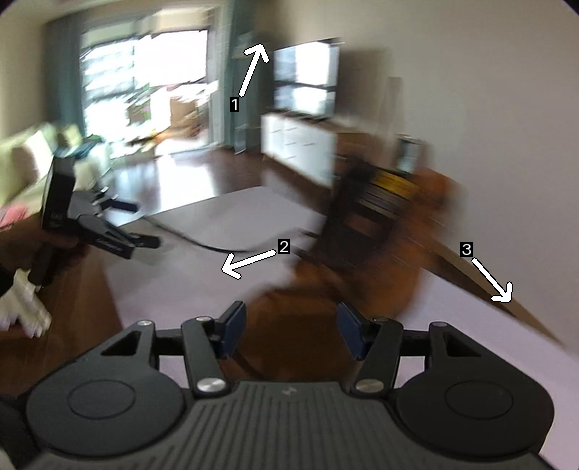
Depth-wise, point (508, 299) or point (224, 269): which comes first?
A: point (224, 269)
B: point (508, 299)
A: point (224, 269)
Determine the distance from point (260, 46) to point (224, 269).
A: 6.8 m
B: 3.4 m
B: 3.4 m
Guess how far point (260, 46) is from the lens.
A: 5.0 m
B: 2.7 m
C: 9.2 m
B: 2.7 m
